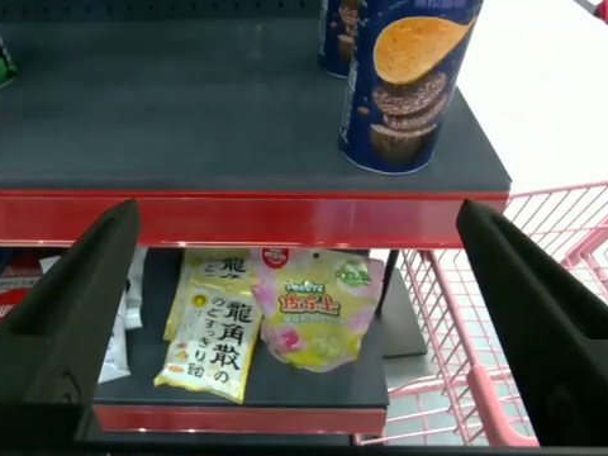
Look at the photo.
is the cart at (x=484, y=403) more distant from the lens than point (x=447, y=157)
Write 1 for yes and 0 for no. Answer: 1
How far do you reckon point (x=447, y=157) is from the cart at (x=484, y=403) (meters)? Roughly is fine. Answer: 0.24 meters
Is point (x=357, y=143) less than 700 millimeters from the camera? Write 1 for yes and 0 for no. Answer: 1
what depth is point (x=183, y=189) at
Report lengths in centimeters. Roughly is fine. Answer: 27 centimeters
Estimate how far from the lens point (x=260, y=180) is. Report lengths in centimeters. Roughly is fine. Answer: 27 centimeters
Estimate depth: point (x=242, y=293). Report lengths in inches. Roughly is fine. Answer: 26 inches
